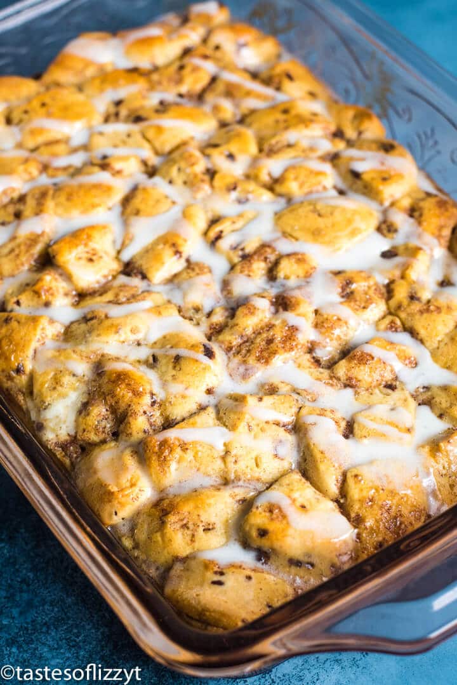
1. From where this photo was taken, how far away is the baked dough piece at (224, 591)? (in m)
0.447 m.
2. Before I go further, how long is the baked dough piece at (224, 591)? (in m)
0.045 m.
